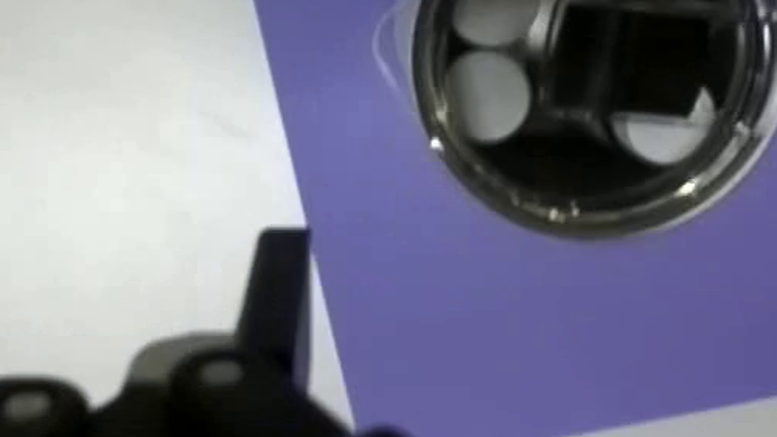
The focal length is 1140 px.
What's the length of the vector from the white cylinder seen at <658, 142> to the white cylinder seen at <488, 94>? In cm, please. roughly 4.0 cm
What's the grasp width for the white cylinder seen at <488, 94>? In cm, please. roughly 2.0 cm
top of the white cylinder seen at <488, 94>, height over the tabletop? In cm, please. roughly 9.4 cm
